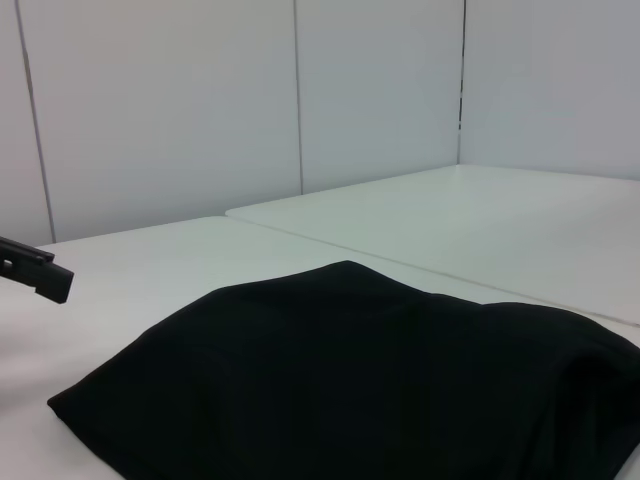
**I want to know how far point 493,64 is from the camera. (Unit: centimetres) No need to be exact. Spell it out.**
One hundred twelve centimetres

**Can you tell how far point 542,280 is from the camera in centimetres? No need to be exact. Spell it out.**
Fifty-five centimetres

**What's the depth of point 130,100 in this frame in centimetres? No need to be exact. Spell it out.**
Seventy-eight centimetres

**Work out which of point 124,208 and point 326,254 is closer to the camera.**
Point 326,254

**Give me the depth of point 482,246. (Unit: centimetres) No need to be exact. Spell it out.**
Sixty-six centimetres

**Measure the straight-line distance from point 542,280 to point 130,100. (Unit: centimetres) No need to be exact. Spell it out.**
Fifty-four centimetres

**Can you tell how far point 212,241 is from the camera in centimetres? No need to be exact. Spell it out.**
Seventy-one centimetres

